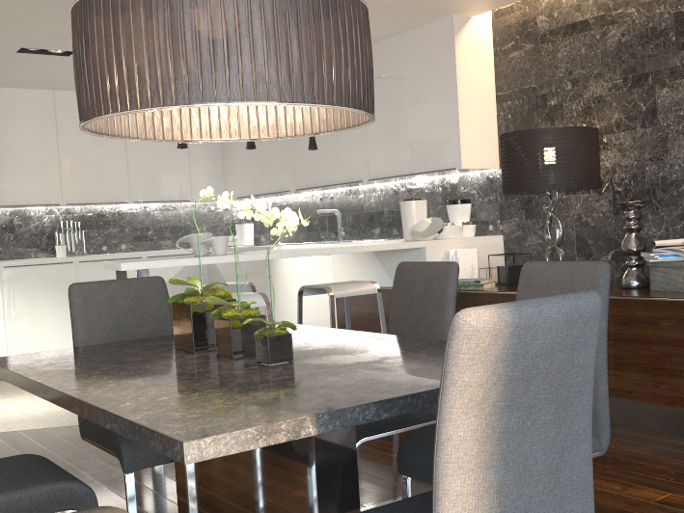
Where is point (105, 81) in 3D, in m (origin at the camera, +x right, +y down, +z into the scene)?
(-0.56, -0.42, 2.12)

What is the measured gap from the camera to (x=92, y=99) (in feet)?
7.11

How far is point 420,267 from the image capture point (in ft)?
10.6

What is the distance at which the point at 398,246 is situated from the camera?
5.41 m

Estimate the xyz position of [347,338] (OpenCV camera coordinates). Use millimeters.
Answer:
(20, 261, 2686)

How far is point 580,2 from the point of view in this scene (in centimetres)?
519

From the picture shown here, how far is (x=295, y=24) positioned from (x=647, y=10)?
340cm

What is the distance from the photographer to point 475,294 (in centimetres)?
515

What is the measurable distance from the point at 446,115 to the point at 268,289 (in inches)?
95.5

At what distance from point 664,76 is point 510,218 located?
151 centimetres

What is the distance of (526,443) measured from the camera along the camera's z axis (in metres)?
1.50

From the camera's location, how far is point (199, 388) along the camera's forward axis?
6.53 ft

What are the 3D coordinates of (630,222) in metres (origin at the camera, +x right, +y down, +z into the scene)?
(1.60, -0.19, 4.58)

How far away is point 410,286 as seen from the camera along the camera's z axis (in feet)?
10.7

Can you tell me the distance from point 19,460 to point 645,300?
2.90 metres

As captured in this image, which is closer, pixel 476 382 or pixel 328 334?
pixel 476 382

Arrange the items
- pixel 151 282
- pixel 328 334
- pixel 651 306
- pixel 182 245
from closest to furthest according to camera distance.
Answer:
pixel 328 334
pixel 151 282
pixel 651 306
pixel 182 245

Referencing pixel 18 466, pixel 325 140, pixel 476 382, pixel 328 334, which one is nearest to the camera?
pixel 476 382

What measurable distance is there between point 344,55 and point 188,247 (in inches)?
273

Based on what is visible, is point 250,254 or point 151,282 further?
point 250,254

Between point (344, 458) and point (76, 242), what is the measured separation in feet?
21.5

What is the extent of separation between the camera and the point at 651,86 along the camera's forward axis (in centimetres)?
478

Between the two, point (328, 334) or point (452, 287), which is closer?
point (328, 334)
